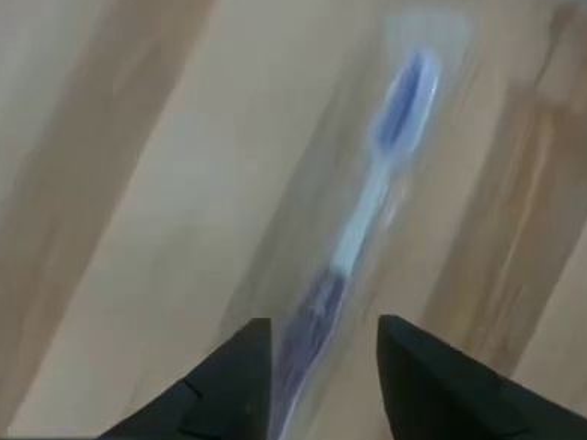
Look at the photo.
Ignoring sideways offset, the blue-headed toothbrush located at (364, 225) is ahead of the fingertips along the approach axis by 4.6 cm.
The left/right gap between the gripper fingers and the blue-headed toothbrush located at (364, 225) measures 1.4 cm right.
